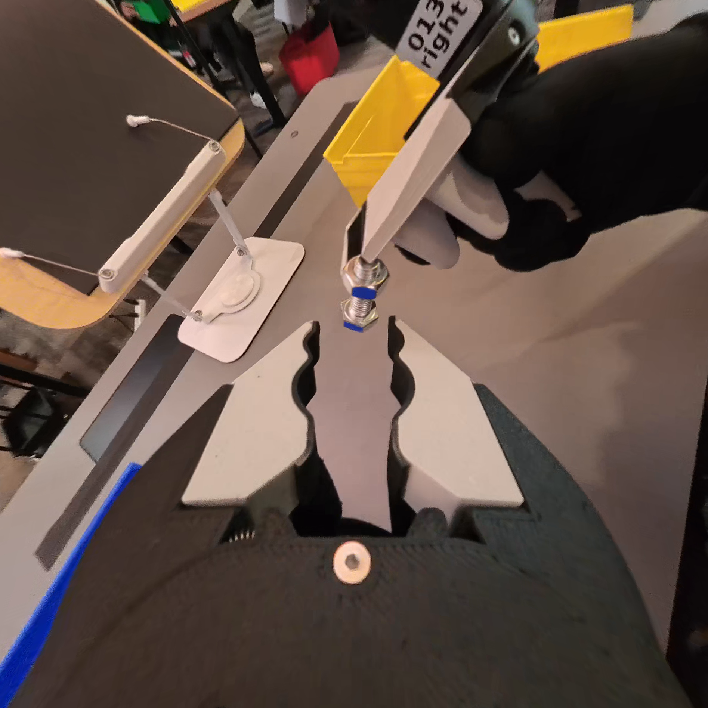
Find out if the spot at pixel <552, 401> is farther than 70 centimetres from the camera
no

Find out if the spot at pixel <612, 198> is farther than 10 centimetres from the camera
yes

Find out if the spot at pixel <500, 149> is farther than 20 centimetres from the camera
no

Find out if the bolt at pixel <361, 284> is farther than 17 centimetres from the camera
no

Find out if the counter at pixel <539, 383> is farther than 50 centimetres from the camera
no

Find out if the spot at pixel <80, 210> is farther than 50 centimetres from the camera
no

